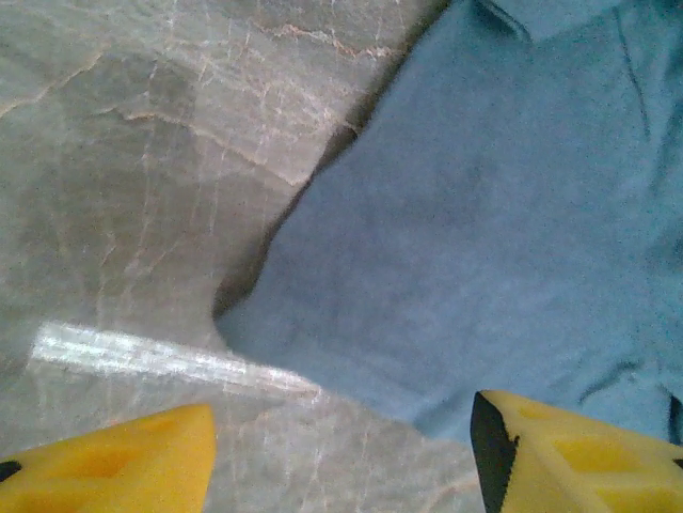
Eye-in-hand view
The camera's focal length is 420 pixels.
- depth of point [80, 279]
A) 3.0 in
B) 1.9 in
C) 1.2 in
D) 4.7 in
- D
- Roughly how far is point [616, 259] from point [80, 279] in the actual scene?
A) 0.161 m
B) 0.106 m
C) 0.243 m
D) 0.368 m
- C
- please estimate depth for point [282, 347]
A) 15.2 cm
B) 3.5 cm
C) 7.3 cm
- A
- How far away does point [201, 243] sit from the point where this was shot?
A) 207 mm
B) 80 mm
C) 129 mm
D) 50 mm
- C
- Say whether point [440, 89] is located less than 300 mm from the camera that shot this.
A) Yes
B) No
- A
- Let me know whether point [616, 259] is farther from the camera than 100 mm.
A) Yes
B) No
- A
